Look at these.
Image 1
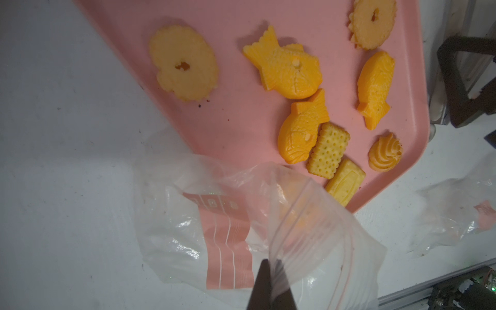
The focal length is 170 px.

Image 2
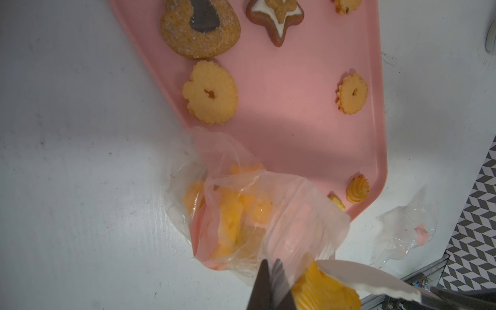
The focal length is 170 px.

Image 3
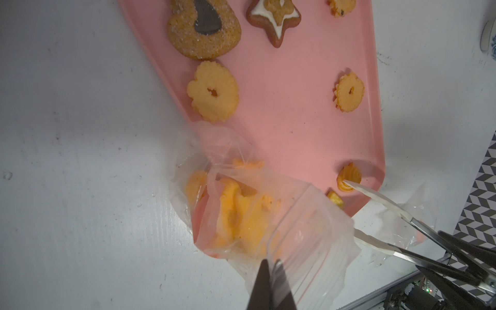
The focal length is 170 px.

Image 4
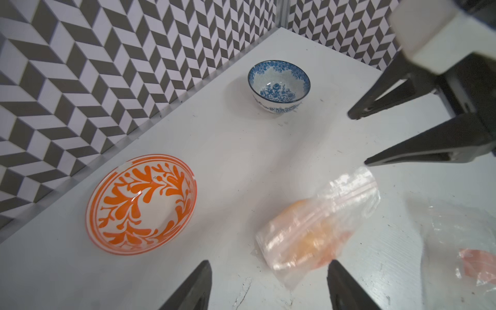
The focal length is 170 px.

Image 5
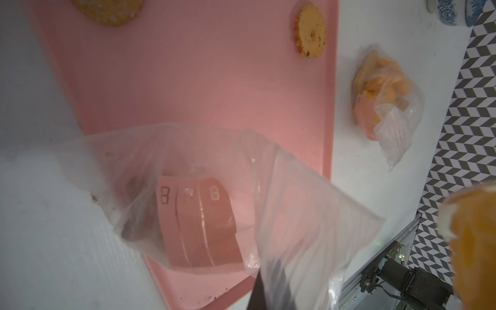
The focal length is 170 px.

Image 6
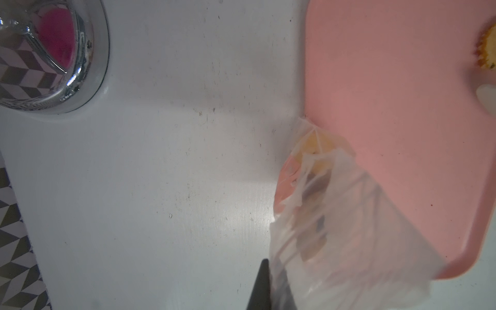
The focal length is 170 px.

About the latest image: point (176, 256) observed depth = 23.1 centimetres
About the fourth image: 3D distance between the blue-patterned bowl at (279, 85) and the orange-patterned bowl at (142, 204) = 33.1 centimetres
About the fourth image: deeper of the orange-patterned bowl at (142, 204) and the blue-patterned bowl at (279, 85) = the blue-patterned bowl
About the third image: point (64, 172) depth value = 12.3 centimetres
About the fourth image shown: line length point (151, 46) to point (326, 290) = 43.7 centimetres
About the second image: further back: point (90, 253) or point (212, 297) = point (212, 297)
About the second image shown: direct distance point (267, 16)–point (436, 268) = 87.0 centimetres
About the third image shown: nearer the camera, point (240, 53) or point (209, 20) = point (209, 20)
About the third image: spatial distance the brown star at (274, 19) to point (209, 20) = 5.5 centimetres
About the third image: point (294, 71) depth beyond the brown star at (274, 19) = 3.1 centimetres
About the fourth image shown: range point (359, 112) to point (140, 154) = 33.9 centimetres
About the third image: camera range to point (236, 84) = 15.2 centimetres
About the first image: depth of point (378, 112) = 17.3 centimetres
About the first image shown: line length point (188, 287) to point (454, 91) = 32.9 centimetres
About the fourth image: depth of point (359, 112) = 20.1 centimetres
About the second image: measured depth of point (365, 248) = 33.8 centimetres
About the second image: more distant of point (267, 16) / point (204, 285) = point (204, 285)
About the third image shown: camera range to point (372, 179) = 28.5 centimetres
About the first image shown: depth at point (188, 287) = 18.2 centimetres
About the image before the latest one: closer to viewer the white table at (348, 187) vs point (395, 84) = point (395, 84)
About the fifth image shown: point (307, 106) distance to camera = 20.7 centimetres
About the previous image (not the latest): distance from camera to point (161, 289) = 16.3 centimetres
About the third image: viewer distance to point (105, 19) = 11.5 centimetres
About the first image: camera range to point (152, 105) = 12.7 centimetres
